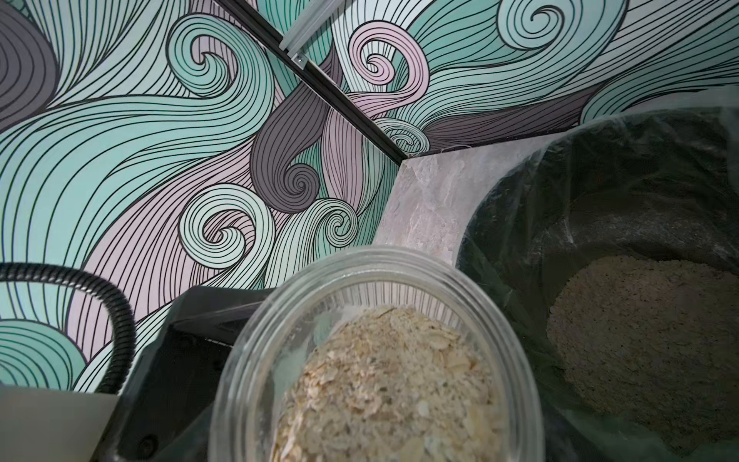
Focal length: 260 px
<question>Could you estimate how far the point at 325,184 is from the camera? Roughly is fine. Spell it out.</question>
<answer>Sixty-eight centimetres</answer>
<question>How much distance separates the camera from the point at 356,150? Roughly is fine. Spell it out.</question>
<answer>Seventy-two centimetres</answer>
<question>is the camera less than 25 centimetres away from the point at 225,150
Reply YES or NO.</question>
<answer>NO</answer>
<question>Range to the point at 210,258? Roughly is fine. Spell it out.</question>
<answer>Fifty-four centimetres</answer>
<question>Given the point at 607,269 and the point at 443,171, return the one closer to the camera.</question>
<answer>The point at 607,269</answer>
<question>Q: distance between the point at 607,269 and the point at 443,171? Roughly is fine. Spell it out.</question>
<answer>Thirty-seven centimetres</answer>
<question>Checking: how far is the point at 342,245 from my camera right now? Roughly is fine. Spell it out.</question>
<answer>Seventy-three centimetres</answer>
<question>Straight-line distance, the point at 325,184 to the point at 342,245? Roughly is fine. Spell it out.</question>
<answer>Seventeen centimetres</answer>
